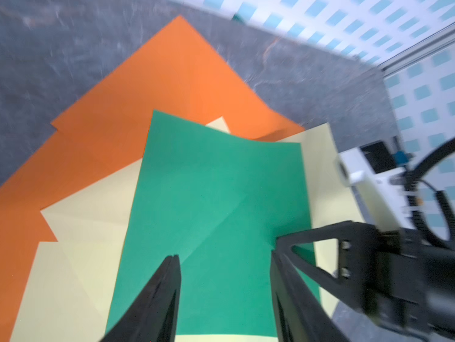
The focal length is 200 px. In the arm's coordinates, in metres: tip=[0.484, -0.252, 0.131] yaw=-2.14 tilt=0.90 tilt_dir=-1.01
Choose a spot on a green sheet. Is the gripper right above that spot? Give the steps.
Green sheet: pixel (220, 196)
Going straight down, the gripper lands at: (164, 247)
Offset right in the picture ≈ 0.060 m
Offset up in the picture ≈ 0.048 m
Picture right, in the arm's axes = (cos(yaw), sin(yaw)) = (cos(-2.14), sin(-2.14)) = (-0.539, -0.842)
Picture up, in the arm's axes = (-sin(yaw), cos(yaw)) = (0.842, -0.539)
Move = offset right × picture right + offset up × picture up = 0.060 × (-0.539, -0.842) + 0.048 × (0.842, -0.539) = (0.008, -0.076) m
Goal = tip + move = (0.484, -0.252) + (0.008, -0.076) = (0.492, -0.328) m
Length of the move = √(0.008² + (-0.076)²) = 0.076 m
Lined up (within 0.02 m)? 0.076 ≥ 0.02, so no
